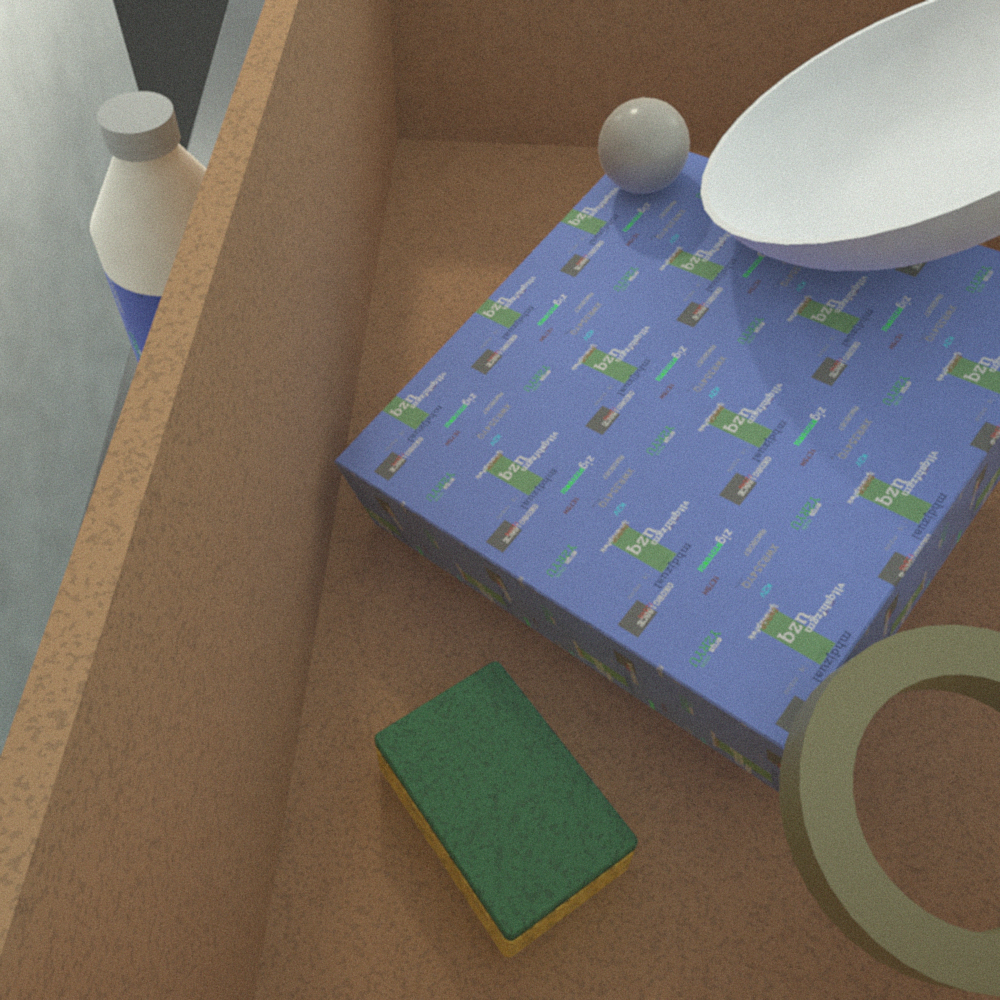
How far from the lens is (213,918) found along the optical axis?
30.8 cm

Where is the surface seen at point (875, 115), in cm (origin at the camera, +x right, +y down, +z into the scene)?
(17.4, -17.8, 47.1)

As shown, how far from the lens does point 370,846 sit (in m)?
0.402

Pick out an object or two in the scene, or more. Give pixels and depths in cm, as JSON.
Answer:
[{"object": "sponge", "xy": [504, 806], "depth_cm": 38.2}, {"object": "box", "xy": [698, 455], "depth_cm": 40.6}]

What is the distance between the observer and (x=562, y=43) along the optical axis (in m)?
0.631

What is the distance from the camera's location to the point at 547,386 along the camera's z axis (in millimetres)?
444

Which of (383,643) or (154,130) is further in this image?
(383,643)

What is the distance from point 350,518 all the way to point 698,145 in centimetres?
37.3

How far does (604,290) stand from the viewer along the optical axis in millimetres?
467

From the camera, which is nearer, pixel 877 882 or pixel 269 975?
pixel 877 882

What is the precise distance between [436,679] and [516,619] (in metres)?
0.047

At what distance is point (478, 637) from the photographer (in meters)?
0.459

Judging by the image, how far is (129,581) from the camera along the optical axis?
0.743 feet

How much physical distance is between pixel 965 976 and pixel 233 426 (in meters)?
0.266

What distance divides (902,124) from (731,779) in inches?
11.96

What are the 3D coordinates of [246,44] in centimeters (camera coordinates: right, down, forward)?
(-19.0, -34.1, 76.2)

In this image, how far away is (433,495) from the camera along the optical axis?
0.428 m
